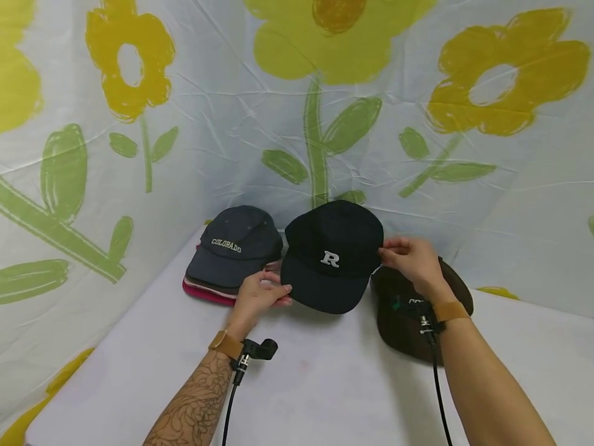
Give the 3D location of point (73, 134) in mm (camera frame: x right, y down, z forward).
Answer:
(-288, -127, 340)

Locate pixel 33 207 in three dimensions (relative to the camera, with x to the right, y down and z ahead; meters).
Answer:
(-0.325, -0.021, 0.319)

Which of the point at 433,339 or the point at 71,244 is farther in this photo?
the point at 433,339

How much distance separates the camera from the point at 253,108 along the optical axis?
1.813ft

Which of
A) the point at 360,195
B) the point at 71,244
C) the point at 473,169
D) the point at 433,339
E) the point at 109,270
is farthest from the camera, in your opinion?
the point at 360,195

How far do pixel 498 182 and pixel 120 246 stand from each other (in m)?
0.704

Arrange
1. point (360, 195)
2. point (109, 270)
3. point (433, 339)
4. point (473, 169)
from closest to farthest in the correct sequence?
point (433, 339)
point (109, 270)
point (473, 169)
point (360, 195)

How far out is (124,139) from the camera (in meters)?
0.446

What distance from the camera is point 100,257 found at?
0.467 metres

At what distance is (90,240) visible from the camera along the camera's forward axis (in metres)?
0.433

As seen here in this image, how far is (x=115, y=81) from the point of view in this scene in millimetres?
399

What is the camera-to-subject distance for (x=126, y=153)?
1.511 ft

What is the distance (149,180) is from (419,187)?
532 millimetres

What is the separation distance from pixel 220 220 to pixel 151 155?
0.756 ft

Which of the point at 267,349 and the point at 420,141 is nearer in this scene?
the point at 267,349

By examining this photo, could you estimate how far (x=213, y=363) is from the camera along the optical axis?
1.334 ft

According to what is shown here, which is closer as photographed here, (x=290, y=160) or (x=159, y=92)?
(x=159, y=92)

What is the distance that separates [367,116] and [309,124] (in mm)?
107

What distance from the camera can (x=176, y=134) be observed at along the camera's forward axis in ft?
1.857

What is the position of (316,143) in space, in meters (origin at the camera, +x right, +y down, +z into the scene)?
(0.038, -0.181, 0.604)

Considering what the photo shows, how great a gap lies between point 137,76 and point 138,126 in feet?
0.279

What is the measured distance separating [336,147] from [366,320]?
40.4 cm

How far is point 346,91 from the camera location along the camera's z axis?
516 millimetres
